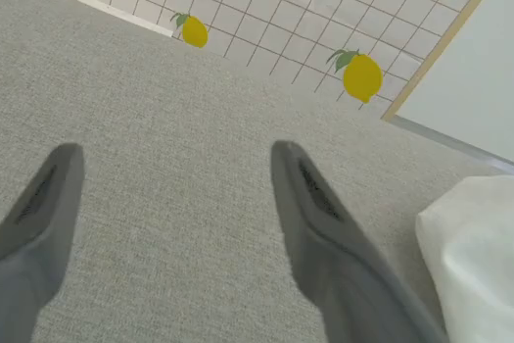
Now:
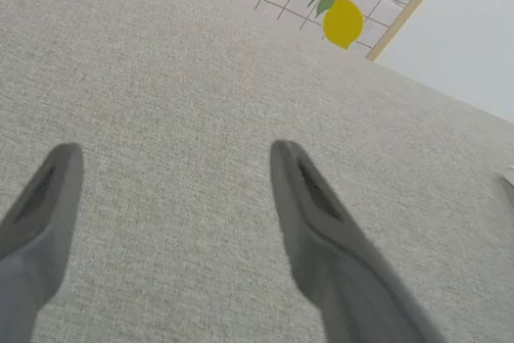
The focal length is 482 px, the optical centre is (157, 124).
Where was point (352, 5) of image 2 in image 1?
[371, 60]
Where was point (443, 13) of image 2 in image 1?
[462, 65]
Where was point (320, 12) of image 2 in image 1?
[339, 67]
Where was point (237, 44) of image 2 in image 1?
[255, 114]
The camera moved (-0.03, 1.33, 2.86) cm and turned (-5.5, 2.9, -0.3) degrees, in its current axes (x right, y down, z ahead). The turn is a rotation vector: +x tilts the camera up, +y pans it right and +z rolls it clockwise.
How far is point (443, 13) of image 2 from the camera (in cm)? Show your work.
In image 1: (462, 65)
Lens distortion: small
Without the rotation = (462, 65) rotated by (5.5, -2.9, 0.3) degrees = (434, 21)
Shift in x = 434 − 443 = -9 px, too small to triangulate
Estimated depth ≈ 104.8 cm
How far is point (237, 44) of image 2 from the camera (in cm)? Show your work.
In image 1: (255, 114)
Lens distortion: small
Without the rotation = (255, 114) rotated by (5.5, -2.9, 0.3) degrees = (231, 68)
Shift in y = 68 − 44 = 24 px
Pixels from centre = 68 − 124 = -56 px
Depth = (focal length × move down − pixels from centre × move ahead) / shift = (482 × 1.33 − (-56) × 2.86) / 24 = (641.06 − (-160.16)) / 24 = 801.22 / 24 = 33.4 cm
